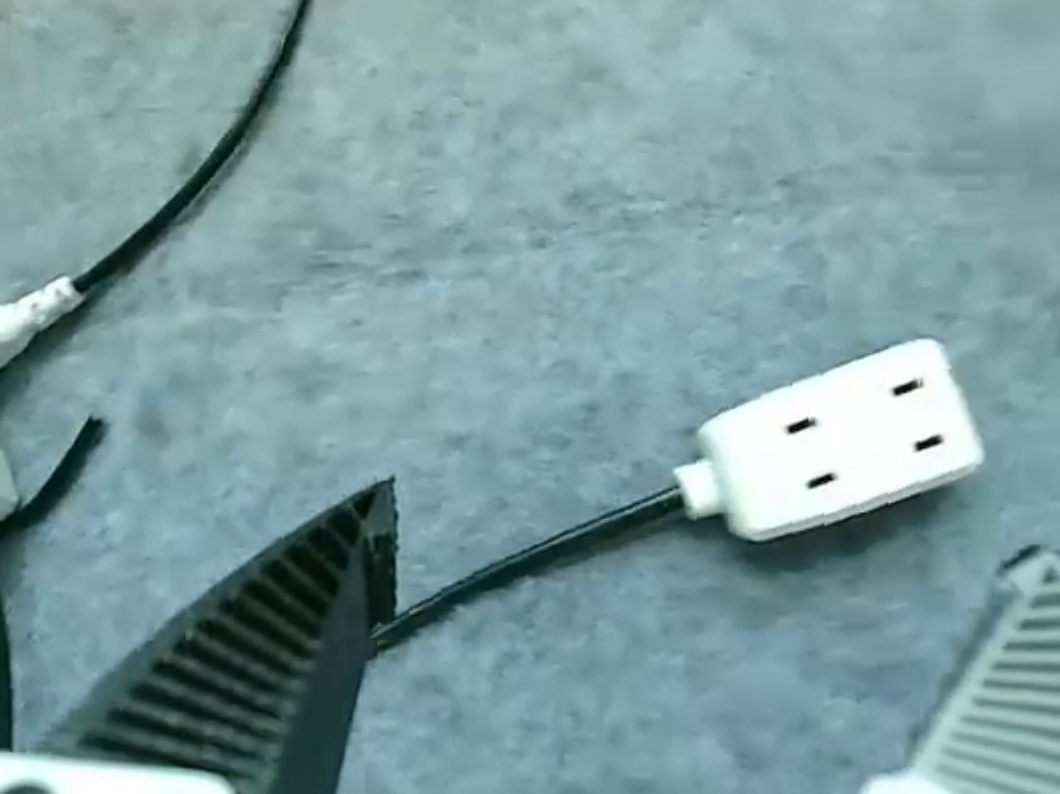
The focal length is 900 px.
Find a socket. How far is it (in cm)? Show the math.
Location: (841, 441)
Edges: (800, 382), (848, 515)
Size in the image = √((848 − 800)² + (515 − 382)²) = 141 px
Physical size ≈ 2.8 cm
Depth = focal length × physical size ÷ size in the image = 900 × 2.8 ÷ 141 = 17.9 cm
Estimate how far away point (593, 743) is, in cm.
20.3
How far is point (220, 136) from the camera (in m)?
0.237
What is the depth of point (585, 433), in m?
0.211
